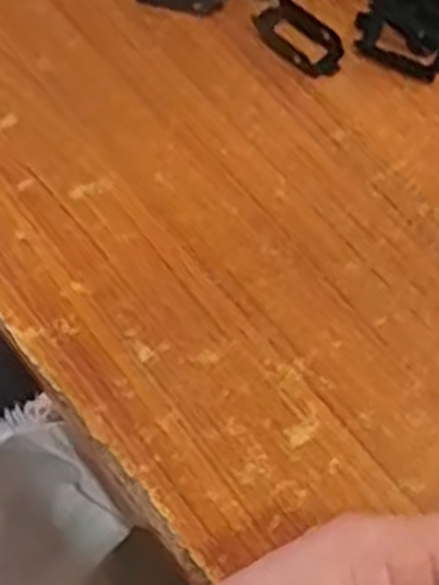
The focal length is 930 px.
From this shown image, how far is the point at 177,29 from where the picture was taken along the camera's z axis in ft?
1.668

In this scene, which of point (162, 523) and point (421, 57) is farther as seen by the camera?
point (421, 57)

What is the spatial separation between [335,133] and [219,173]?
0.060 meters

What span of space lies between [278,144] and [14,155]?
0.128 m

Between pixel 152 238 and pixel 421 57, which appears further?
pixel 421 57

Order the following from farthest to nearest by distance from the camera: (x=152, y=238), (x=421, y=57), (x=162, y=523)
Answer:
(x=421, y=57)
(x=152, y=238)
(x=162, y=523)

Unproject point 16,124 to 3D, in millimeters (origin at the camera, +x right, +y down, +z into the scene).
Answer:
(-101, -82, 478)

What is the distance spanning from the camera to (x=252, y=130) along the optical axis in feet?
1.534

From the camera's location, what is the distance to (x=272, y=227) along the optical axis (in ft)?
1.444

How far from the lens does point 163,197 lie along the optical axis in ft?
1.479

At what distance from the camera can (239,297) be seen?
1.386 ft

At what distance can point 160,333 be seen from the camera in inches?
16.34

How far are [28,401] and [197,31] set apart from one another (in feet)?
0.694

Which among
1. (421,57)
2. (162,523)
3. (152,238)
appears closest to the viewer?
(162,523)

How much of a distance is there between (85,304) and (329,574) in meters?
0.202

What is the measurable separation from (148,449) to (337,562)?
139 millimetres

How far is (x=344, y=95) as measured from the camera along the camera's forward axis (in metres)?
0.477

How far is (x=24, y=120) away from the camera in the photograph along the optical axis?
1.572ft

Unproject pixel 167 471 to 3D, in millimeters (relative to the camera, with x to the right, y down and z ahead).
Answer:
(-21, 75, 384)

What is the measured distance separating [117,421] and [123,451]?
1.5 centimetres

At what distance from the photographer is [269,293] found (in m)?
0.423

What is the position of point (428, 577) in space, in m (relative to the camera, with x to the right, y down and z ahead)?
(0.063, 0.085, 0.272)
